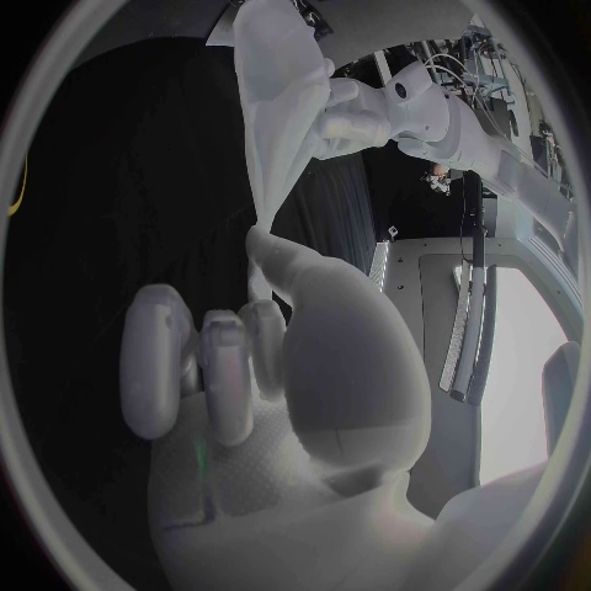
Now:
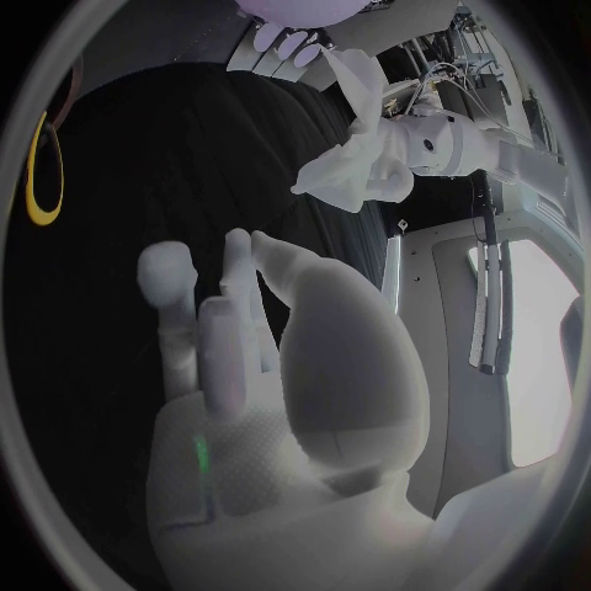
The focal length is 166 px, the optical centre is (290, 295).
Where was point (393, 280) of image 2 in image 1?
[377, 284]
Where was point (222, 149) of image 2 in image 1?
[206, 128]
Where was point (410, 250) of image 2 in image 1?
[397, 258]
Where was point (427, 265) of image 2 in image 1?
[413, 275]
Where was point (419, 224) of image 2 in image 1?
[409, 234]
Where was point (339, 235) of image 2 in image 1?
[324, 232]
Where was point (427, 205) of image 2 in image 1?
[420, 216]
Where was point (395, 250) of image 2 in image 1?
[383, 255]
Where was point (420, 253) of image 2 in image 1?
[406, 262]
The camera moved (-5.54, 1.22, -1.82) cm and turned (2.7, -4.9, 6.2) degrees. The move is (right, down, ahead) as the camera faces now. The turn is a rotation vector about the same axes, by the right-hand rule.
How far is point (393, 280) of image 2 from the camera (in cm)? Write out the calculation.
In image 1: (377, 284)
Lens distortion: too large to triangulate
Estimated depth ≈ 204.4 cm
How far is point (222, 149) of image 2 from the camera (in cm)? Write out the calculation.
In image 1: (206, 128)
Lens distortion: too large to triangulate
Estimated depth ≈ 51.6 cm
